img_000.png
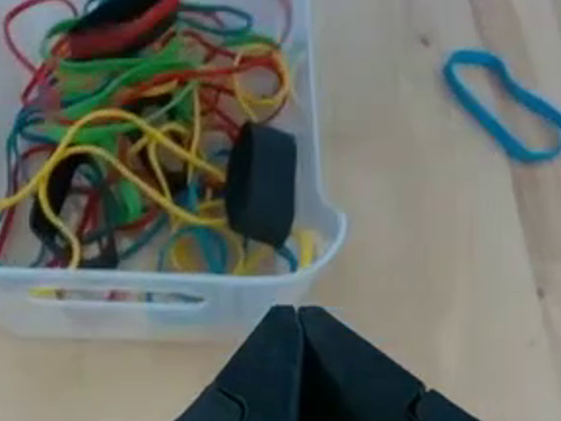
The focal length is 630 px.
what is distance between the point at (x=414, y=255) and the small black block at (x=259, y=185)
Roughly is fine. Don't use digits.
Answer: Eight centimetres.
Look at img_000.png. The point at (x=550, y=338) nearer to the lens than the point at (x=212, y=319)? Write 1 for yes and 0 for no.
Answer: 0
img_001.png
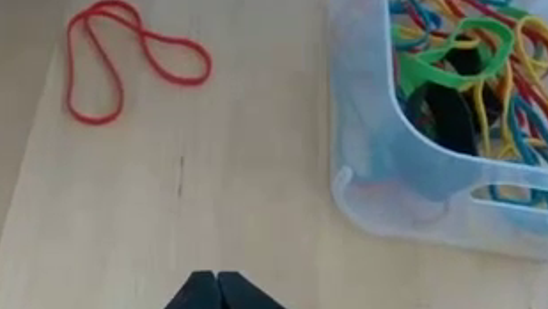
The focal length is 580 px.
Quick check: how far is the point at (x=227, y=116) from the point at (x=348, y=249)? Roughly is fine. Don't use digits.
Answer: Nine centimetres.
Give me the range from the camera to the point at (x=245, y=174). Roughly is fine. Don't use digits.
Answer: Twenty-eight centimetres.
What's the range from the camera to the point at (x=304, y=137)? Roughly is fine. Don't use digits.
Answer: Thirty centimetres.
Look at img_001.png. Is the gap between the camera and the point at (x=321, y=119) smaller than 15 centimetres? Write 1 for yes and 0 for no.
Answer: 0
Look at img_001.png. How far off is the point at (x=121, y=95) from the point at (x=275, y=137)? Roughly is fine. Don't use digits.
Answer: Eight centimetres.
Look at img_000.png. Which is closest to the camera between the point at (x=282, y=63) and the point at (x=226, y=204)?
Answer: The point at (x=226, y=204).
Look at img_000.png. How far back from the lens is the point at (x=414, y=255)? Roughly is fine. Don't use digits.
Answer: Twenty-eight centimetres.
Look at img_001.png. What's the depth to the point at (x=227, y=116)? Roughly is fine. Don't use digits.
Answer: Twenty-nine centimetres.
